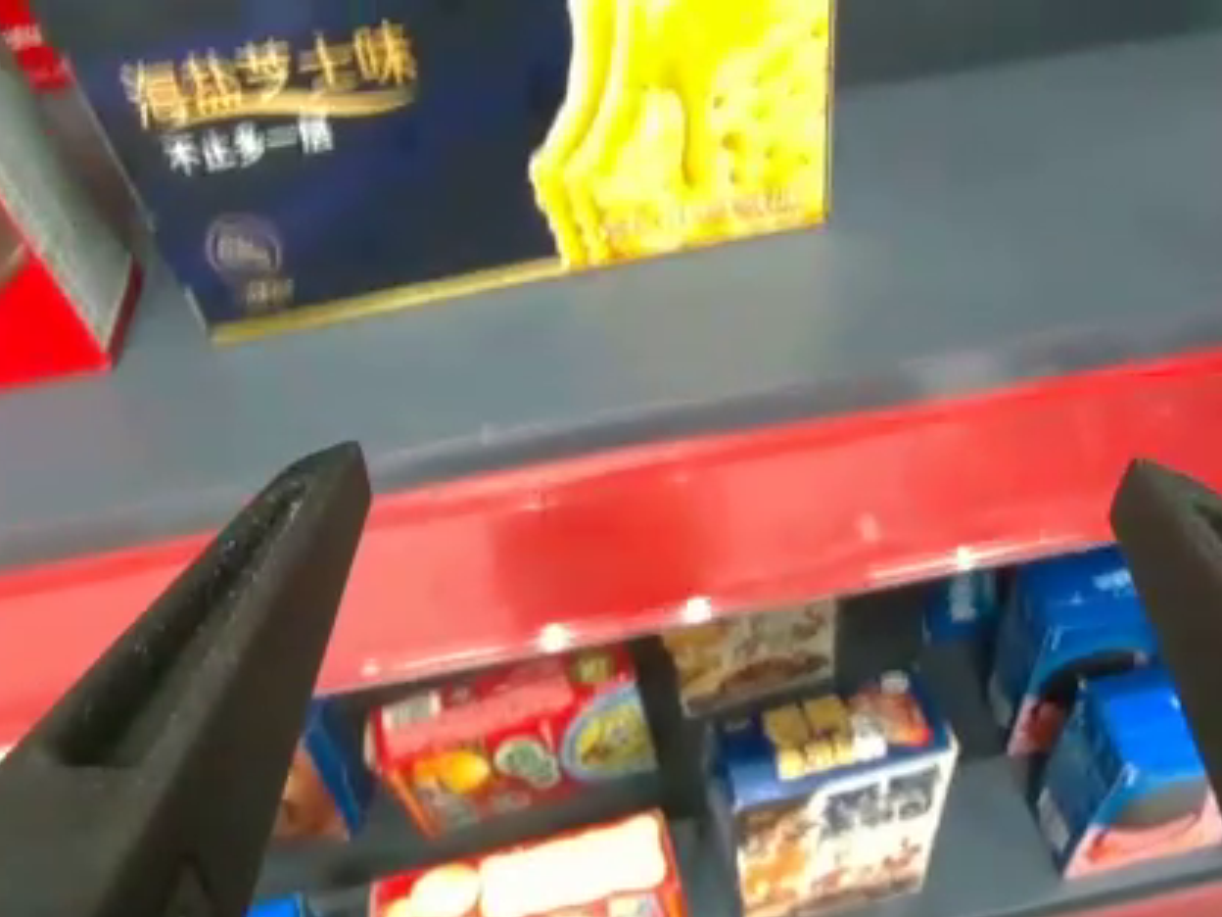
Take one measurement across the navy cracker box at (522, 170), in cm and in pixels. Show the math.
True size ≈ 16.1 cm
Endpoints: (127, 170), (826, 170)
Apparent size = 826 − 127 = 699 px
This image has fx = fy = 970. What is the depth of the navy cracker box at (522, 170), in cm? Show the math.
Depth = focal length × true size / apparent size = 970 × 16.1 / 699 = 22.3 cm
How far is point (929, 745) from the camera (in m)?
0.422
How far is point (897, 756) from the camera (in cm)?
41.8
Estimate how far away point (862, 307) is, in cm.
23.1
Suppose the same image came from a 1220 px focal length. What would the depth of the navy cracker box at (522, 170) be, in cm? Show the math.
Depth = focal length × true size / apparent size = 1220 × 16.1 / 699 = 28.1 cm
